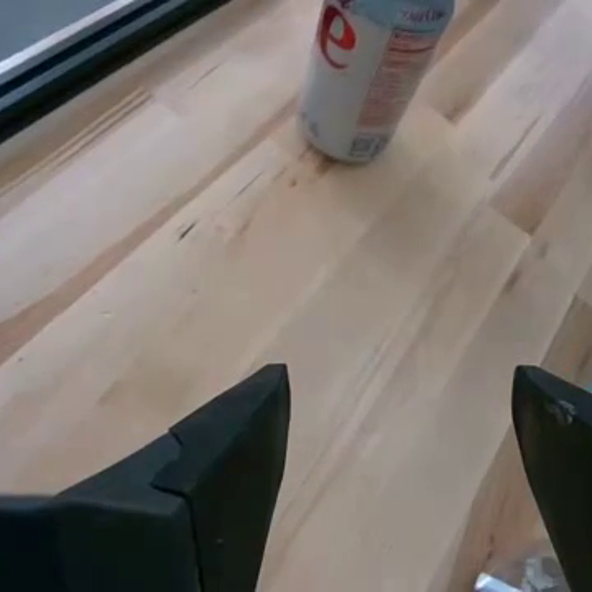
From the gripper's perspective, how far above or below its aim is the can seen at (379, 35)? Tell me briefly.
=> Estimate: 3.5 in up.
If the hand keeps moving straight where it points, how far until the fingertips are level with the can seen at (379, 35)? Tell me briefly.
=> 7.5 in.
